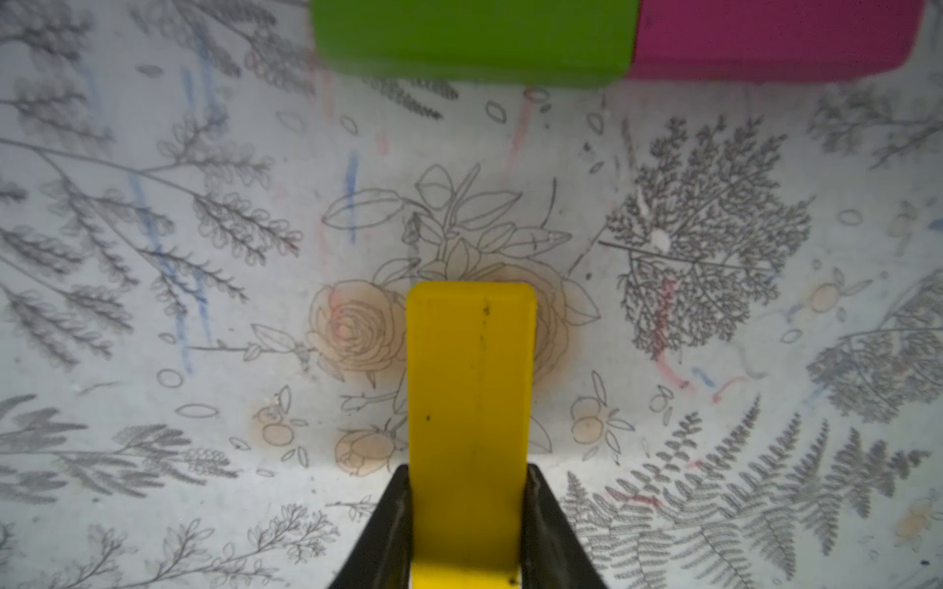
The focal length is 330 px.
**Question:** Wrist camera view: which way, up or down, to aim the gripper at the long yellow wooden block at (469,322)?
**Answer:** Up.

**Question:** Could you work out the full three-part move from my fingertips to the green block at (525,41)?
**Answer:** 1.0 cm to the right, 10.0 cm up and 1.4 cm forward.

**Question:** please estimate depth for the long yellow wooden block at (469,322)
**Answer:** Roughly 7.6 cm.

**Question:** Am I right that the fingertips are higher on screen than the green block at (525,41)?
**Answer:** No.

